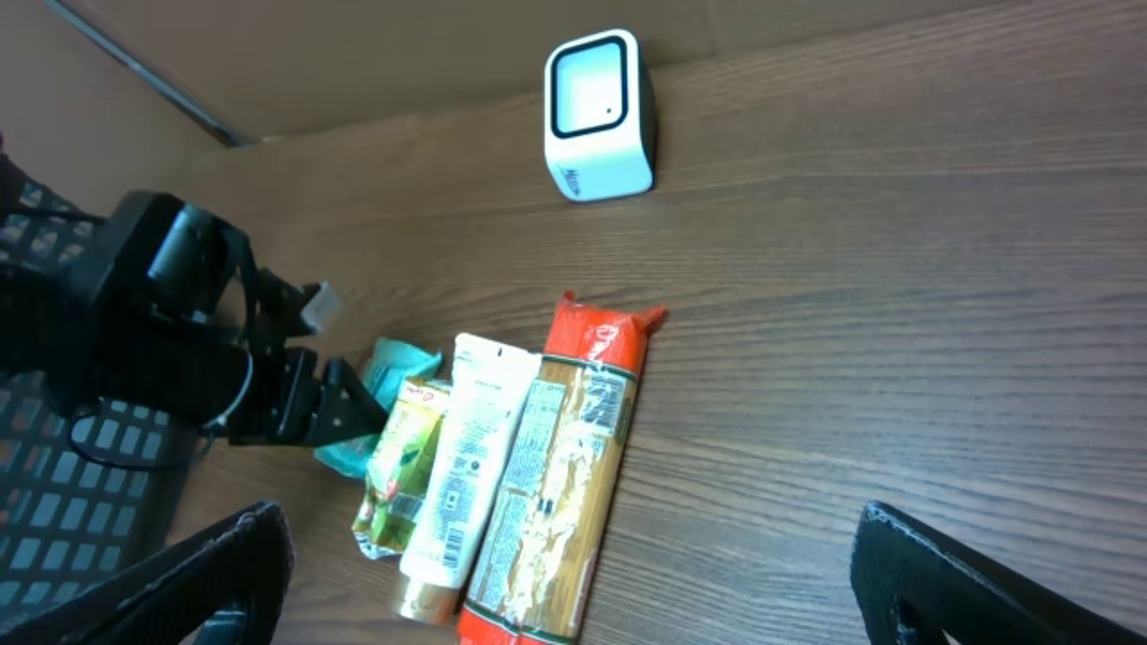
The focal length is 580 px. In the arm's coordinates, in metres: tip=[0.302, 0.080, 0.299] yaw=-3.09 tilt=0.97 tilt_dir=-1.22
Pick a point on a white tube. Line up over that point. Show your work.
White tube: pixel (495, 368)
Going straight down, the gripper lands at: (775, 600)
Error right in the image ~ -0.187 m
Error up in the image ~ 0.171 m
Image right, in the arm's axes = (cos(yaw), sin(yaw)) = (cos(-3.09), sin(-3.09)) = (-0.999, -0.052)
Image up, in the arm's axes = (-sin(yaw), cos(yaw)) = (0.052, -0.999)
Move = error right * image right + error up * image up = -0.187 * (-0.999, -0.052) + 0.171 * (0.052, -0.999) = (0.196, -0.161) m
New position = tip + move = (0.302, 0.080) + (0.196, -0.161) = (0.498, -0.081) m
Distance to move = sqrt(0.196**2 + (-0.161)**2) = 0.254 m
Already lined up (within 0.02 m)? 0.254 >= 0.02, so no
